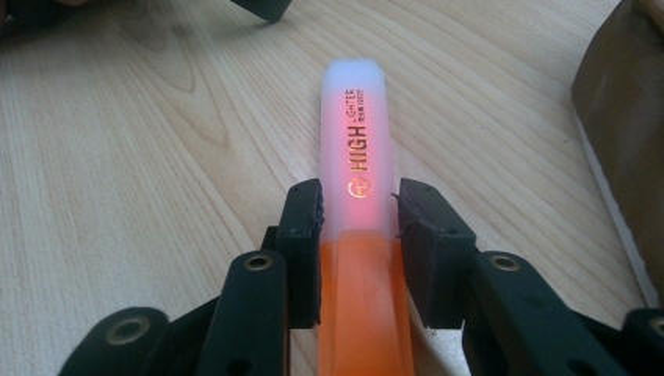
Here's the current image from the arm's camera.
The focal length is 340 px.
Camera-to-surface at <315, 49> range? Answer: 6.6 inches
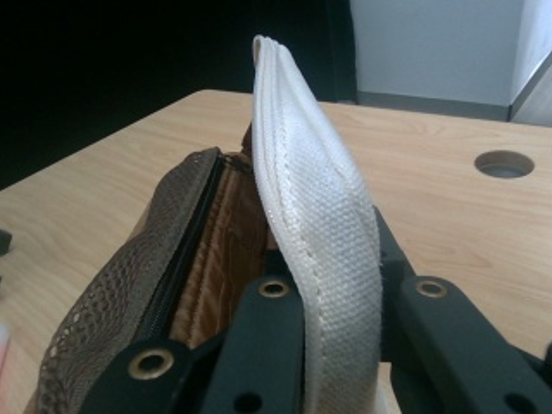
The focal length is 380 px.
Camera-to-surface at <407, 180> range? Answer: 13.7 inches
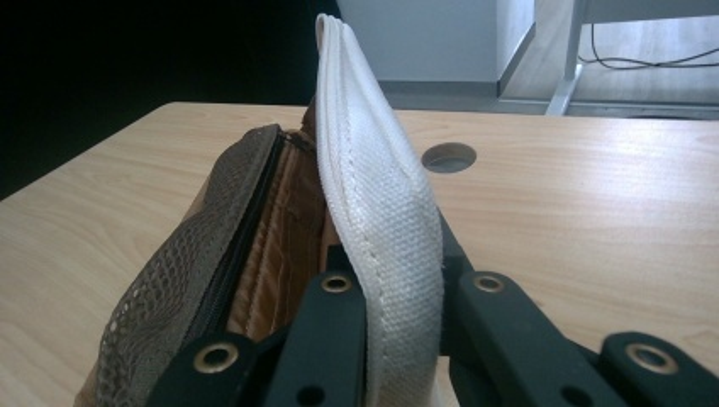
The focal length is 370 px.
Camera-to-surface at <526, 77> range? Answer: 69.5 inches
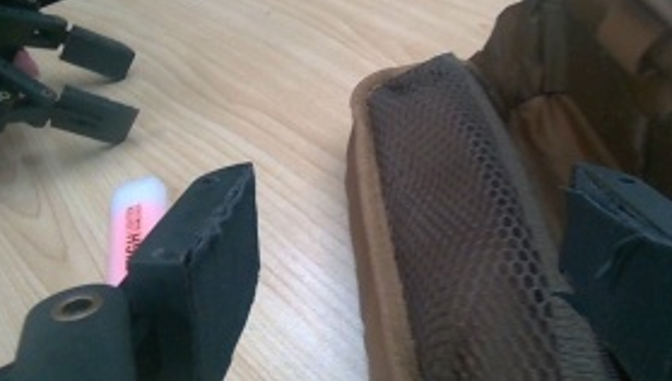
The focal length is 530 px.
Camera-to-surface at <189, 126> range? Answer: 12.4 inches
